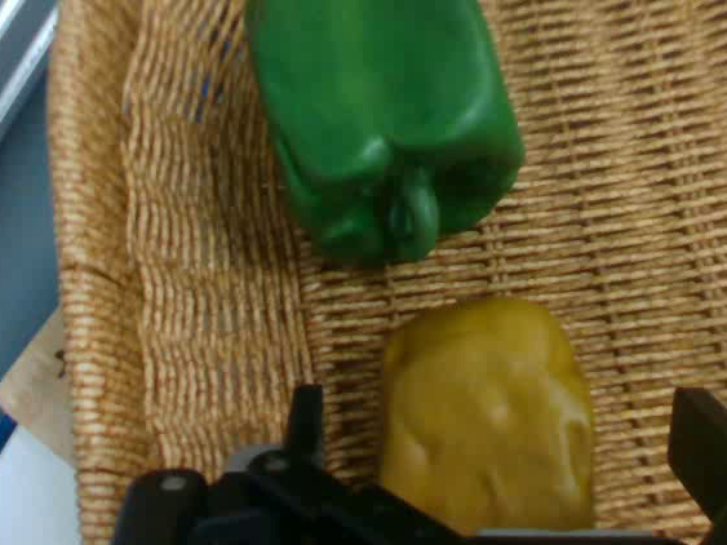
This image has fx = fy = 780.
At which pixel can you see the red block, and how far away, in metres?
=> I can't see the red block here.
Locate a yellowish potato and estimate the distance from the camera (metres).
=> (490, 410), 0.19 meters
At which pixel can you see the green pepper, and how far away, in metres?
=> (384, 100), 0.19 meters
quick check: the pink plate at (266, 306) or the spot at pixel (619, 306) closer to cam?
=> This image doesn't seem to have a pink plate in it.
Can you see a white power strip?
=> No.
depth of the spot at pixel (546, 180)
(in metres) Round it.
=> 0.25 meters.
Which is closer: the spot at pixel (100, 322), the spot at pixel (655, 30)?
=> The spot at pixel (100, 322).
